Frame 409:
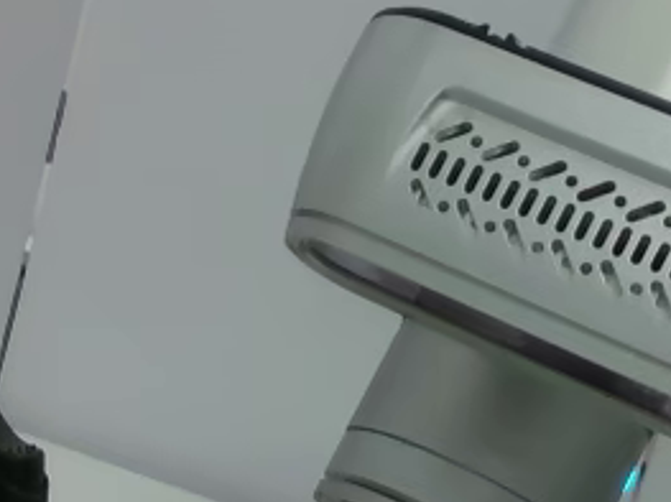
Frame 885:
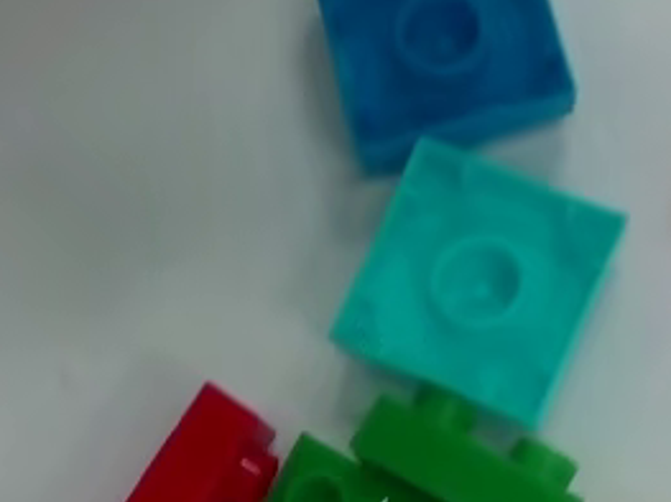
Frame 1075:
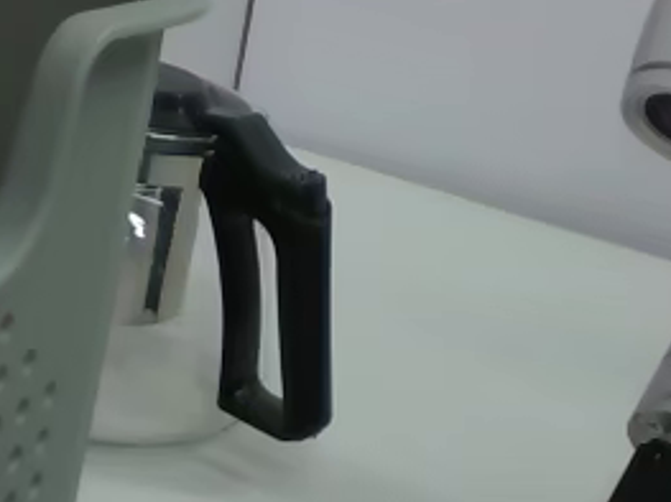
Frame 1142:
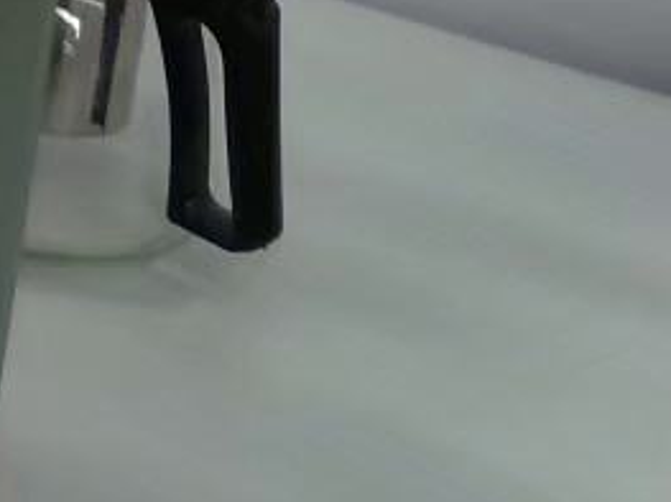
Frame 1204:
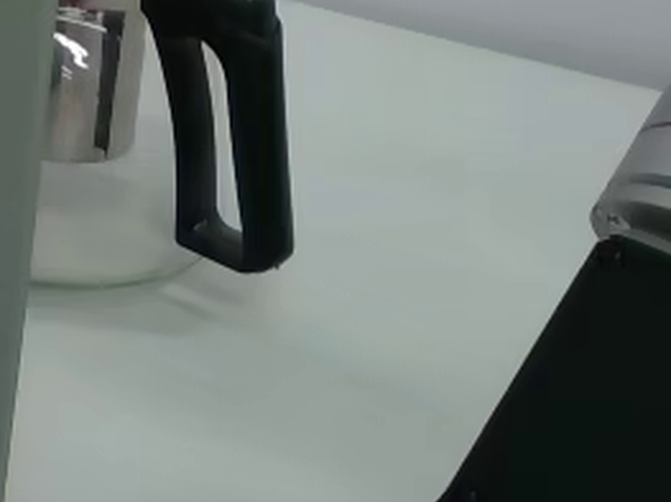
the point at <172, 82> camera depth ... 507 millimetres.
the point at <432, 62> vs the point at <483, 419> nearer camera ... The point at <483, 419>.
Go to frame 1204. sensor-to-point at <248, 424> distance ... 461 millimetres.
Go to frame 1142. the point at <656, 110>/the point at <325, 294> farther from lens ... The point at <656, 110>.
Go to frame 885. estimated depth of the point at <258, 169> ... 237 millimetres.
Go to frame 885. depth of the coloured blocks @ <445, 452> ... 206 millimetres.
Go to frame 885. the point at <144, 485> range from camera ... 214 millimetres.
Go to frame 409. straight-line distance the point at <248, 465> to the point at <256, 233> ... 138 millimetres.
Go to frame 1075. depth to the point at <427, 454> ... 577 millimetres.
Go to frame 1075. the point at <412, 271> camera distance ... 770 millimetres.
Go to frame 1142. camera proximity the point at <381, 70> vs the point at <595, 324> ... The point at <595, 324>.
